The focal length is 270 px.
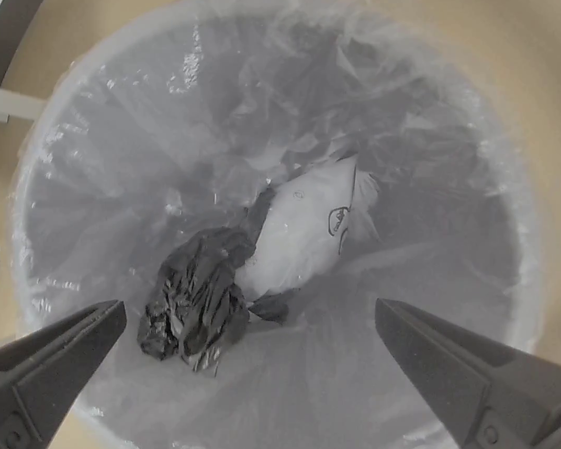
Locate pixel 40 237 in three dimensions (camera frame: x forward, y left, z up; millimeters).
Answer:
(110, 124, -12)

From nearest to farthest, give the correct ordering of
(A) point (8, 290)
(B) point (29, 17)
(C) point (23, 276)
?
(C) point (23, 276), (B) point (29, 17), (A) point (8, 290)

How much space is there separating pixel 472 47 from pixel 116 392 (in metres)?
0.456

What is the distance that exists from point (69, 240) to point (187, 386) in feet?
0.369

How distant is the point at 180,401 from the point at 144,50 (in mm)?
184

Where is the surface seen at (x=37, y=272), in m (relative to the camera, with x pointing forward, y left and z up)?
(0.112, 0.128, -0.032)

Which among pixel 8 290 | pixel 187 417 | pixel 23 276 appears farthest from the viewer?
pixel 8 290

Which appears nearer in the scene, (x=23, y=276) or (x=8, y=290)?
(x=23, y=276)

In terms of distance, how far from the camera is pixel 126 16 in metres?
0.312

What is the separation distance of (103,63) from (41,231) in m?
0.094

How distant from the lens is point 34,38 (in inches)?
14.13

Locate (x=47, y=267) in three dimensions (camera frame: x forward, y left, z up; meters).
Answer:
(0.117, 0.125, -0.029)

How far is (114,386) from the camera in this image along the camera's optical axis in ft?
0.439

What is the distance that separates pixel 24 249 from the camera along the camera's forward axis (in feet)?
0.340

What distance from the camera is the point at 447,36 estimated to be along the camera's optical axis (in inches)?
9.67

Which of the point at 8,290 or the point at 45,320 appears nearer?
the point at 45,320

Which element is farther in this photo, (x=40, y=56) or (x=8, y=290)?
(x=8, y=290)

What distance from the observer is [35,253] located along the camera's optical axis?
110 mm

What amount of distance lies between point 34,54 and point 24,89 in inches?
3.32

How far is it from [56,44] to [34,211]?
532 millimetres

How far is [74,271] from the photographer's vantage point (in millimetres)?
131

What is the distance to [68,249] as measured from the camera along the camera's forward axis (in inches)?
4.95

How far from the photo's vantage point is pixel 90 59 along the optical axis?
7.4 cm
